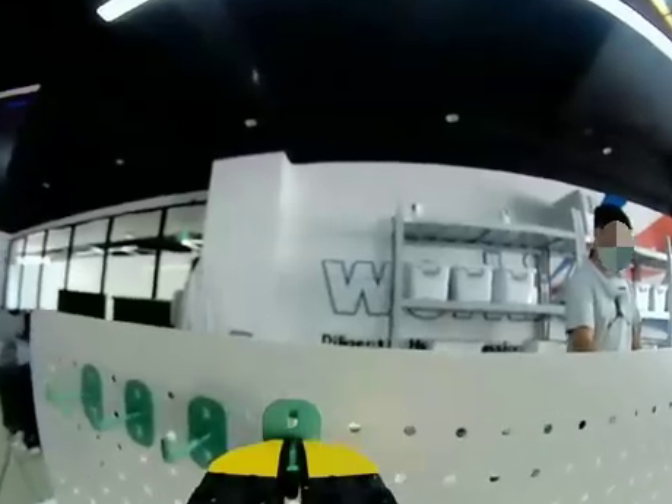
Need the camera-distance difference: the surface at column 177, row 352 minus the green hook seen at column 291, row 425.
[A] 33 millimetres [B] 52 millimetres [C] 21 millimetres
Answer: A
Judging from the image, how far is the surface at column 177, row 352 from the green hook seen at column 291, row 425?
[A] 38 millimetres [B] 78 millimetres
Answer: B
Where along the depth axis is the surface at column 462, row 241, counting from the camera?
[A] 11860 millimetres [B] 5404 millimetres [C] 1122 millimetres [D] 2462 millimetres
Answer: D
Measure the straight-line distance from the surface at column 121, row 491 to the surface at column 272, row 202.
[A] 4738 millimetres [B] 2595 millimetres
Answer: B
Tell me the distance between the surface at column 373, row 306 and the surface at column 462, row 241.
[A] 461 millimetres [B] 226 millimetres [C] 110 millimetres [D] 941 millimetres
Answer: D
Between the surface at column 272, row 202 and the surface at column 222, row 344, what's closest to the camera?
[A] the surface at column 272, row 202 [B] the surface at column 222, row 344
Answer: B
